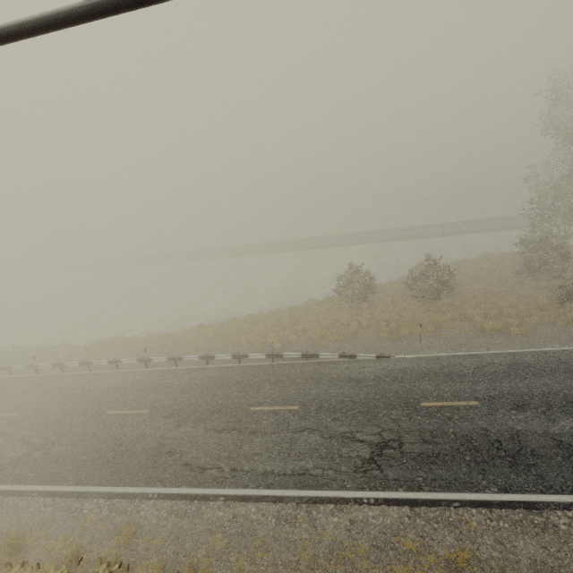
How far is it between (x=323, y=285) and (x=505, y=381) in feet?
58.2

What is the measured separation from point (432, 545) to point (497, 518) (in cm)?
209

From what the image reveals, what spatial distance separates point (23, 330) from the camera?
28.8m

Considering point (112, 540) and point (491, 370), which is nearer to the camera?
point (112, 540)

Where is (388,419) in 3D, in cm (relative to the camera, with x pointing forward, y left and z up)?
(1156, -410, -537)

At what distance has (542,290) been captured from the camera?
1978cm

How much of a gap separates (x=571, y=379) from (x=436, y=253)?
74.0ft

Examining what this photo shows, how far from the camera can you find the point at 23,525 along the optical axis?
9789 millimetres

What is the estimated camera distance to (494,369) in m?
13.4

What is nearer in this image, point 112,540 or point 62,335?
point 112,540

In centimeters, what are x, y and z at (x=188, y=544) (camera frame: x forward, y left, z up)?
(864, 296, -779)

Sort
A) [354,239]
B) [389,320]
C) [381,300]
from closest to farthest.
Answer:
[389,320] → [381,300] → [354,239]

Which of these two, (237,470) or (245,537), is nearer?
(245,537)

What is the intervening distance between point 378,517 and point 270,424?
5035 millimetres

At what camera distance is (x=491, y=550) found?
24.8 feet

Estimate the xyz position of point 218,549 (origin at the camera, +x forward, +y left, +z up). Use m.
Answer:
(8.38, 2.00, -7.69)

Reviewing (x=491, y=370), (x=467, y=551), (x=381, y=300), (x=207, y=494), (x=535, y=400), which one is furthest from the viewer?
(x=381, y=300)

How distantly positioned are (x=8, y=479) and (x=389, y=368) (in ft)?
56.0

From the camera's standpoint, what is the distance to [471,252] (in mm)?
31344

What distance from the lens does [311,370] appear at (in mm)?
15297
